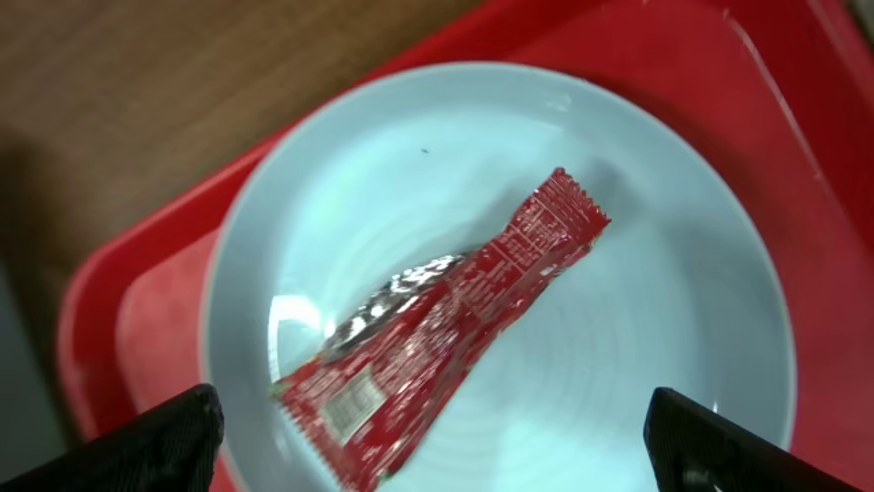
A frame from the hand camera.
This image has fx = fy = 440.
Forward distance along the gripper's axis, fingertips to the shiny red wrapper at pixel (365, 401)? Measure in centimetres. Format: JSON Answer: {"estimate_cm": 4.4}
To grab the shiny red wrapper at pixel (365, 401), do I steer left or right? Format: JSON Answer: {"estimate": "left"}
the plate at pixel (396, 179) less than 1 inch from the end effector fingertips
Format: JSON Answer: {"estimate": false}
